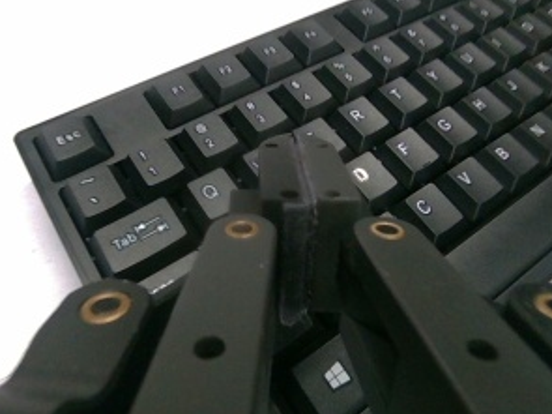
[INFO] the spot at pixel (463, 210) distance from the keyboard at pixel (448, 103): 4.6 centimetres
[INFO] measured distance the spot at pixel (481, 120) to the spot at pixel (42, 379): 14.6 centimetres
[INFO] estimated depth of the keyboard at pixel (448, 103): 14.9 centimetres
[INFO] camera depth of the spot at pixel (463, 210): 12.6 centimetres
